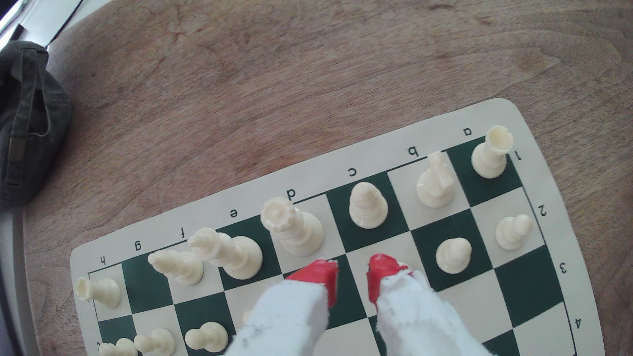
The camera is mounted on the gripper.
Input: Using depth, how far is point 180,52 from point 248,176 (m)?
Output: 0.134 m
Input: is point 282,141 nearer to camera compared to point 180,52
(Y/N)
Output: Y
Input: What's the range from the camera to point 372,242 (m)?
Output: 0.225 m
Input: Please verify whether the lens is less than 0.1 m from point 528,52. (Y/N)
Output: N
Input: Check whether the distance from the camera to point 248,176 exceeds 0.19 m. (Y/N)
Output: Y
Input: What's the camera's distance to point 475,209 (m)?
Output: 0.222 m
